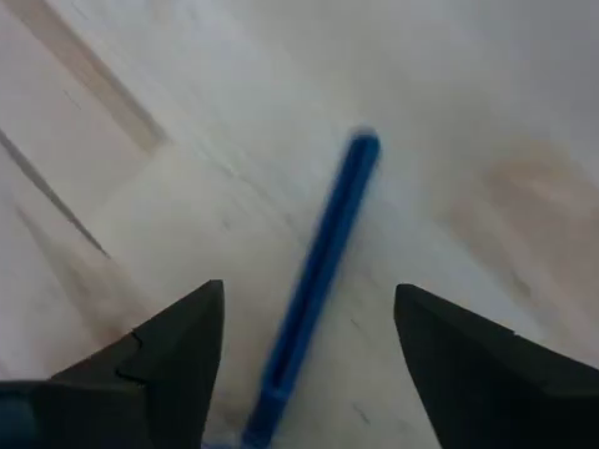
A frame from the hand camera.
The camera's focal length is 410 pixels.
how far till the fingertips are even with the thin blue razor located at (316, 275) Roughly 2.0 cm ahead of the tips.
